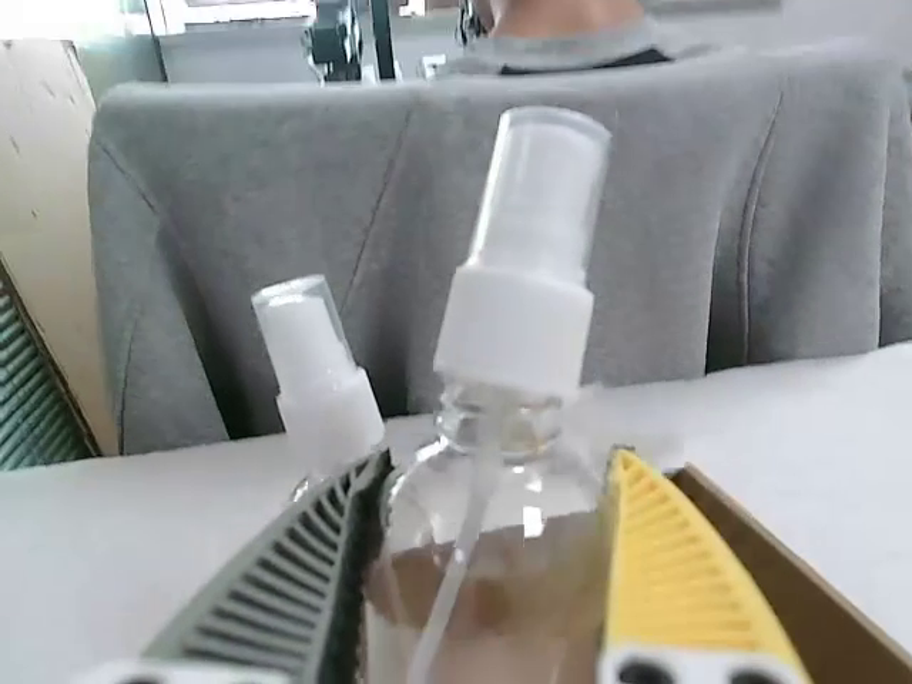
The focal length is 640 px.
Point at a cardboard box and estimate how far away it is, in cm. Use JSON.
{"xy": [844, 649], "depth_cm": 17.5}
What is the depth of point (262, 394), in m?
0.402
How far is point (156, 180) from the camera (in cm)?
35.2
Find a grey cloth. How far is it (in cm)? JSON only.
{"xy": [755, 234], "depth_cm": 40.0}
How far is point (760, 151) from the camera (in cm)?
36.6
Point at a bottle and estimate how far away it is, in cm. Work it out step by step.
Location: (328, 405)
Edge pixels: (279, 393), (366, 375)
Apparent size = sqrt((366 - 279)^2 + (393 - 375)^2) = 89 px
Real size ≈ 2.2 cm
Distance = focal length * real size / apparent size = 640 * 2.2 / 89 = 15.8 cm
